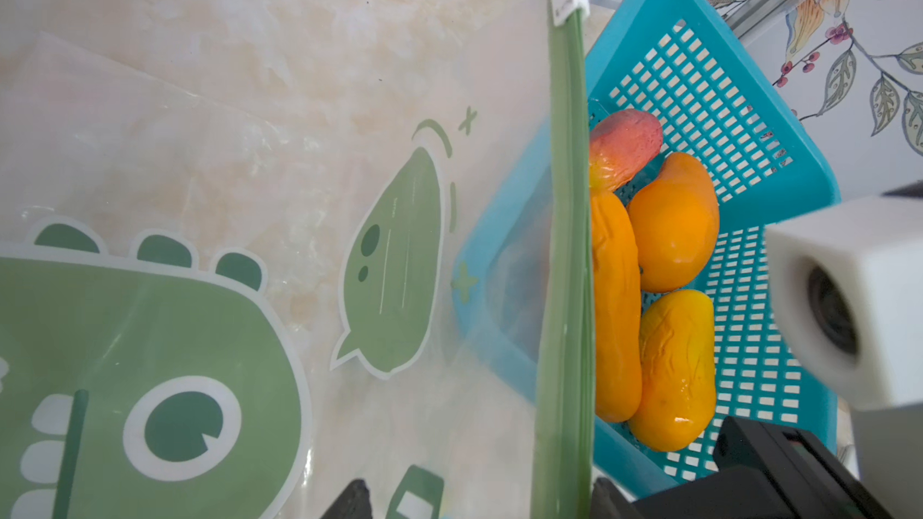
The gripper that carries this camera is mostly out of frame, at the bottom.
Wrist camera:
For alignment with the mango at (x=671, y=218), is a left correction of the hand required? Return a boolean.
false
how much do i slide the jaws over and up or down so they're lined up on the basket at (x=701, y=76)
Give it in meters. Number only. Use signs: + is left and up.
-0.197, 0.102
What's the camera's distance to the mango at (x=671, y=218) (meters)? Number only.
0.287
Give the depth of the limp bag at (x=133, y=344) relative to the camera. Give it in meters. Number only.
0.171
